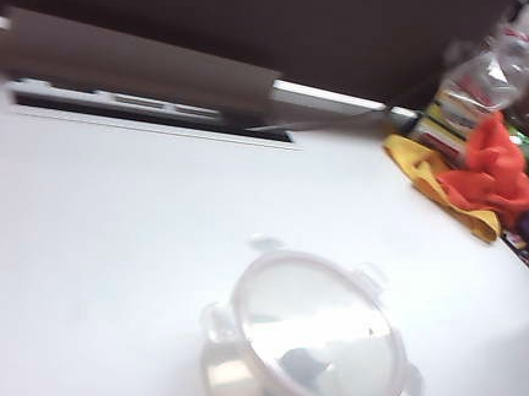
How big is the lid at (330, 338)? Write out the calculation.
Real size ≈ 15.5 cm
Opposite edges: (233, 295), (406, 372)
Size in the image = √((406 - 233)² + (372 - 295)²) = 189 px
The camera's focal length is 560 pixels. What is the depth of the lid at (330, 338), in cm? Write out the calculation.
Depth = focal length · real size / size in the image = 560 · 15.5 / 189 = 45.9 cm
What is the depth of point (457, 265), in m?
0.80
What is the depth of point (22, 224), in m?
0.47
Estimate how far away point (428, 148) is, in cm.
96.5
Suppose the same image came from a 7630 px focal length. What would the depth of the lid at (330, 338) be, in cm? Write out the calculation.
Depth = focal length · real size / size in the image = 7630 · 15.5 / 189 = 625.7 cm
